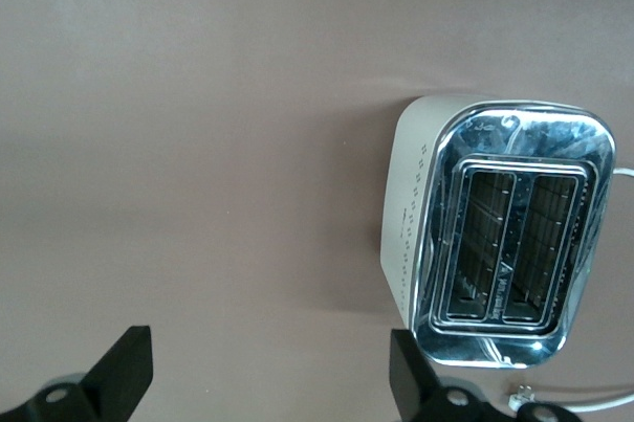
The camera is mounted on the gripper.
What's the left-right and up-down distance between where the gripper is pointing and the toaster seen at x=498, y=191? Use a full sentence.
The horizontal and vertical correction to target the toaster seen at x=498, y=191 is 7.3 in right and 1.4 in up.
Forward gap along the approach axis between gripper tips and the toaster seen at x=498, y=191? Use a full sentence.
The fingertips would draw even with the toaster seen at x=498, y=191 after a forward move of 7.7 in.
